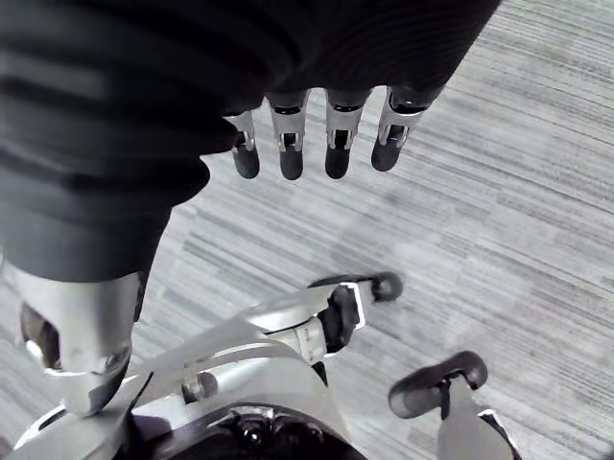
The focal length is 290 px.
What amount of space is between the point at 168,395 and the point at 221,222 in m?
0.587

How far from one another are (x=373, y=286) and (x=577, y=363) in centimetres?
36.7

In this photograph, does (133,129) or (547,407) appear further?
(547,407)

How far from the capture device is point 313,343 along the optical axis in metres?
0.289

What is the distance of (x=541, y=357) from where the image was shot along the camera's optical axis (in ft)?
1.666

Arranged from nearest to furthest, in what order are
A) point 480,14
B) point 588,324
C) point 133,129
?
1. point 133,129
2. point 480,14
3. point 588,324

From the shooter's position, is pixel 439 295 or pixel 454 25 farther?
pixel 439 295

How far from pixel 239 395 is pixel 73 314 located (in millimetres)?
88

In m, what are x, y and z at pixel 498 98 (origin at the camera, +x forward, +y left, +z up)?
(0.556, -0.383, 0.276)

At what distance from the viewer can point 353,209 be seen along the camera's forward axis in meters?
0.599

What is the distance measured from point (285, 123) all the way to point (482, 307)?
547 mm

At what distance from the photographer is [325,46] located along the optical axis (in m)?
0.067

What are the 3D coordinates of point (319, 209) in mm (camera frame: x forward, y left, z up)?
(616, -44, 68)

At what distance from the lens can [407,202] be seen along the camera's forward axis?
0.576 meters

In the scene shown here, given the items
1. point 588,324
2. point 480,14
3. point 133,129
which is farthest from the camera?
point 588,324

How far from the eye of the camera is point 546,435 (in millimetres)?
495

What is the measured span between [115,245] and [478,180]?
2.079ft

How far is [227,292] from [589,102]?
808mm

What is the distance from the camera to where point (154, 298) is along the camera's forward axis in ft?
2.349

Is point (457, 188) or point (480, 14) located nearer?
point (480, 14)

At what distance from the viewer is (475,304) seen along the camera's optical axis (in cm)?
53.8

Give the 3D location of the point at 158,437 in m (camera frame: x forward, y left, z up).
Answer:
(0.106, 0.052, -0.072)

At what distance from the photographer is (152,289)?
2.357ft
